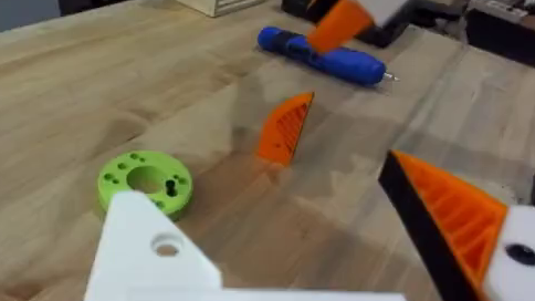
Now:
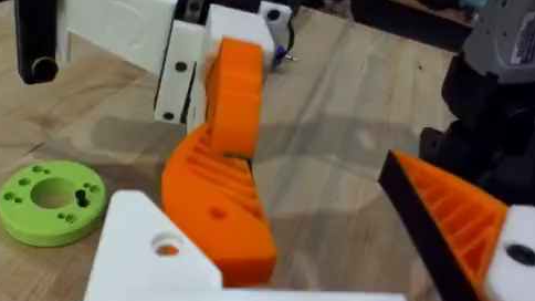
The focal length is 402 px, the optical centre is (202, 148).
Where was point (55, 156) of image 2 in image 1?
[151, 146]
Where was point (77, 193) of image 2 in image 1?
[167, 182]
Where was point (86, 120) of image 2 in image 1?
[181, 117]
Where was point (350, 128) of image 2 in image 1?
[451, 157]
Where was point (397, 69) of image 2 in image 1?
[515, 99]
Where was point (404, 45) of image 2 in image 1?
[525, 75]
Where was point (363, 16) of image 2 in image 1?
[480, 39]
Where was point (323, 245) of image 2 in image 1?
[406, 273]
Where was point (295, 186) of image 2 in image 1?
[382, 208]
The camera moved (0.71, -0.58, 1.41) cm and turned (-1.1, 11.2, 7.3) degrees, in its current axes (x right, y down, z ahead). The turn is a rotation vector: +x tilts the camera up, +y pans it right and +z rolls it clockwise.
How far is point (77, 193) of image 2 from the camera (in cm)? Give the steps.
In image 1: (167, 182)
Lens distortion: small
Without the rotation = (167, 182) rotated by (1.1, -11.2, -7.3) degrees = (90, 185)
Shift in x = 90 − 77 = 13 px
Pixels from centre = 90 − 202 = -112 px
Depth = (focal length × move right − pixels from centre × move ahead) / shift = (402 × 0.71 − (-112) × 1.41) / 13 = (285.42 − (-157.92)) / 13 = 443.34 / 13 = 34.1 cm
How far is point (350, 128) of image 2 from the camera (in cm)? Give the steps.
In image 1: (451, 157)
Lens distortion: small
Without the rotation = (451, 157) rotated by (1.1, -11.2, -7.3) degrees = (352, 125)
Shift in y = 125 − 128 = -3 px, too small to triangulate
Estimated depth ≈ 54.8 cm
